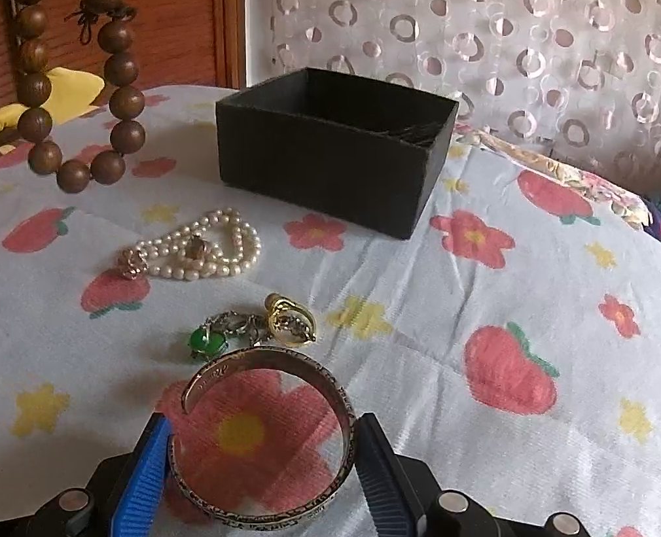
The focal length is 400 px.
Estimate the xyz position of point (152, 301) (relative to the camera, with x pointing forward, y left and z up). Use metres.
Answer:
(0.170, 0.081, -0.014)

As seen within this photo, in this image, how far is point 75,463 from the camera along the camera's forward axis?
0.106 m

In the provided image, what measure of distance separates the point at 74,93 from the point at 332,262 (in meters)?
0.658

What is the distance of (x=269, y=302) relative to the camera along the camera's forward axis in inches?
6.55

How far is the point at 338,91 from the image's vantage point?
1.008ft

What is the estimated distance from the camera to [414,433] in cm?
13.4

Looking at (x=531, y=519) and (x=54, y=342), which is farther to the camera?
(x=54, y=342)

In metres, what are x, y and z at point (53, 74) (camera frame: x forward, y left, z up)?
(0.516, 0.450, 0.360)

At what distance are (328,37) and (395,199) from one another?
83.16 inches

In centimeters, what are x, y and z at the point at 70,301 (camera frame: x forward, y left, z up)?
(16.4, 12.4, -1.3)

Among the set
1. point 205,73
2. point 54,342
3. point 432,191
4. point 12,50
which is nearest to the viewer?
point 54,342

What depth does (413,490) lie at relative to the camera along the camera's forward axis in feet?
0.262

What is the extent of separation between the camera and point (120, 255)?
0.192 meters

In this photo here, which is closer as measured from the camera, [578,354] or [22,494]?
[22,494]

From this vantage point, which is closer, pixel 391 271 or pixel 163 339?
pixel 163 339

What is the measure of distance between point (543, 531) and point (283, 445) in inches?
3.50

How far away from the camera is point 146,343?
151 mm

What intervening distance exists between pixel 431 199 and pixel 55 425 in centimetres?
25.1

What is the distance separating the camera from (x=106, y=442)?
11.5 centimetres

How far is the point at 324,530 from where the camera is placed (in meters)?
0.104

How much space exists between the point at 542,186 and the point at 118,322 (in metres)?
0.341

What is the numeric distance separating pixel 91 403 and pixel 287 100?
25.1 centimetres

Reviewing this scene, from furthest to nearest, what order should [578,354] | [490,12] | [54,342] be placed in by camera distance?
[490,12], [578,354], [54,342]
